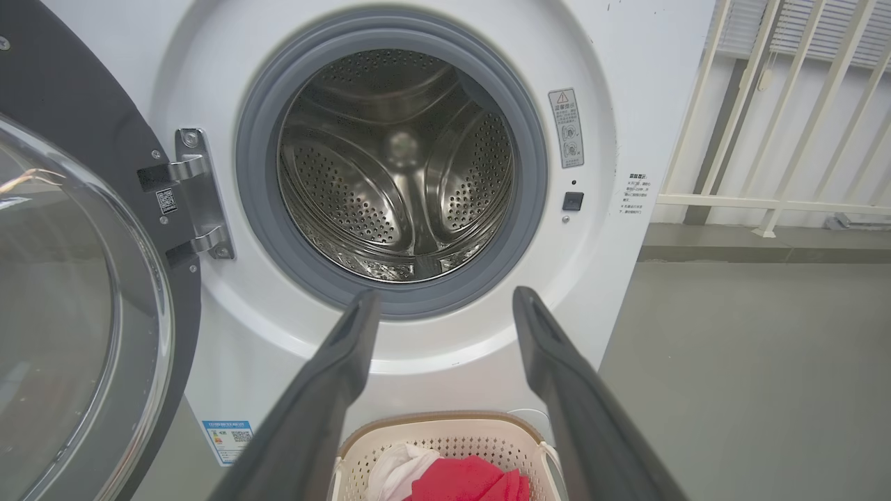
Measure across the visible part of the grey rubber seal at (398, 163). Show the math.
Real size ≈ 33.2 cm
Endpoints: (238, 128), (545, 196)
Apparent size = √((545 - 238)² + (196 - 128)²) = 314 px
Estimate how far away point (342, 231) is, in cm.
76.2
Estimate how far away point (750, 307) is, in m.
1.094
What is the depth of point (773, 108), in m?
1.334
